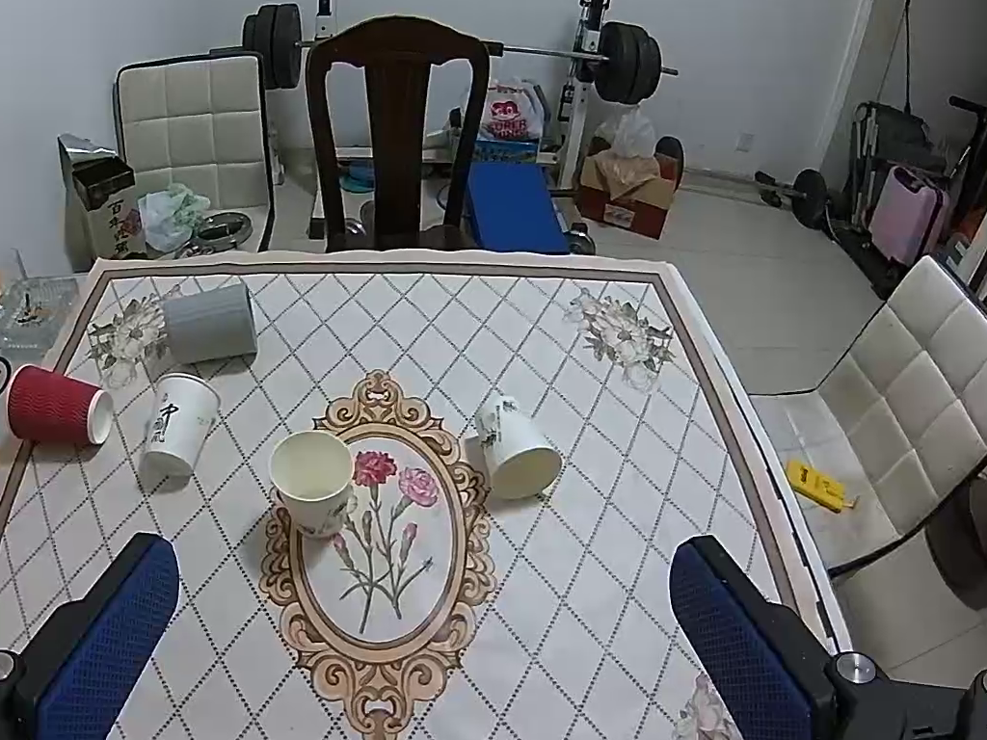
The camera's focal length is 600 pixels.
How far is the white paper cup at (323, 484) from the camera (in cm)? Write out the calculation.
Physical span ≈ 6.8 cm
Edge pixels: (273, 484), (352, 484)
Span in the image = 352 - 273 = 79 px
Distance from the camera = focal length × physical span / span in the image = 600 × 6.8 / 79 = 51.6 cm
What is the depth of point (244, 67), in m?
1.283
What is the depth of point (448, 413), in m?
0.650
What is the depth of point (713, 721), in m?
0.414
